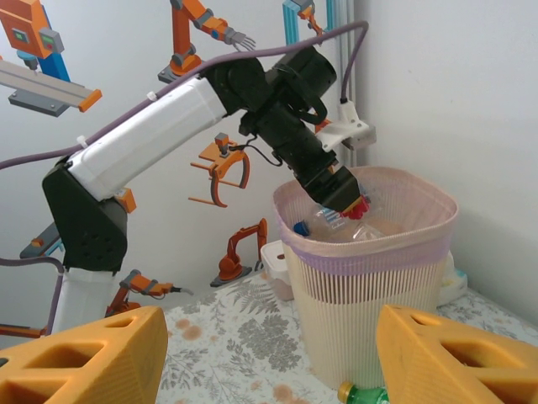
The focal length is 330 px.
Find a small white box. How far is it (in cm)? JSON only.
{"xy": [277, 261], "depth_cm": 76.1}
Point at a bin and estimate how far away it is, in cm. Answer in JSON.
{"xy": [370, 295], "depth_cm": 43.8}
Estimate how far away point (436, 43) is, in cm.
67.9
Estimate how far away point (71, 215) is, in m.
0.352
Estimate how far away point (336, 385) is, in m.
0.535
